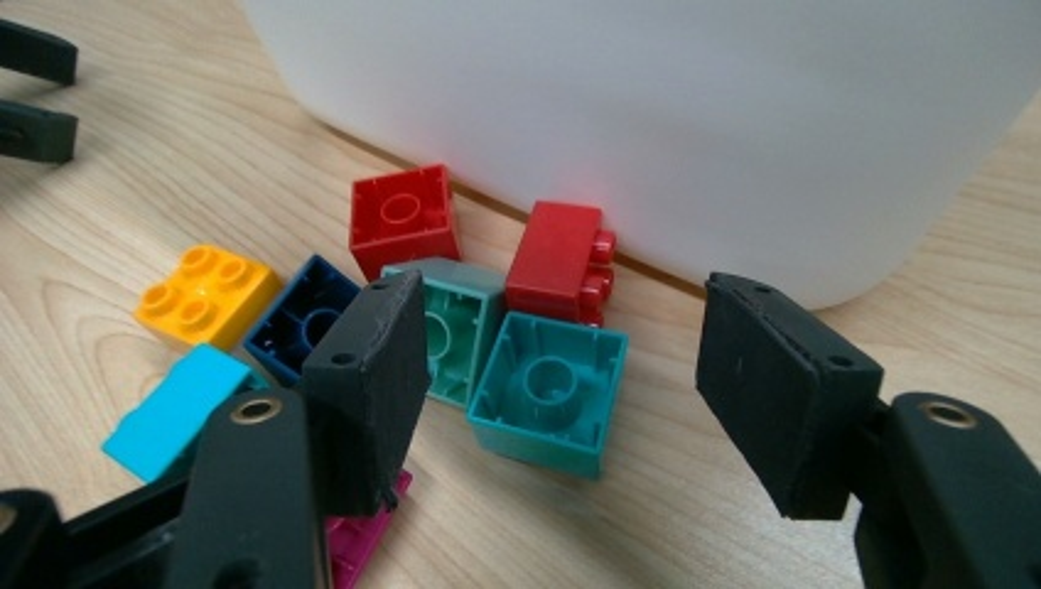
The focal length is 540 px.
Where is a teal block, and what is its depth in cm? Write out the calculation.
Position in the image: (541, 411)
Opposite edges: (529, 459), (560, 323)
Size in the image = √((560 − 529)² + (459 − 323)²) = 139 px
True size ≈ 3.4 cm
Depth = focal length × true size / size in the image = 540 × 3.4 / 139 = 13.2 cm
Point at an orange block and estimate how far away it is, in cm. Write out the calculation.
Position in the image: (200, 307)
Opposite edges: (170, 341), (242, 257)
Size in the image = √((242 − 170)² + (341 − 257)²) = 111 px
True size ≈ 3.1 cm
Depth = focal length × true size / size in the image = 540 × 3.1 / 111 = 15.1 cm
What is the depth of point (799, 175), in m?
0.108
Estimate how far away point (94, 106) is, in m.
0.278
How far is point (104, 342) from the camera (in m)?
0.179
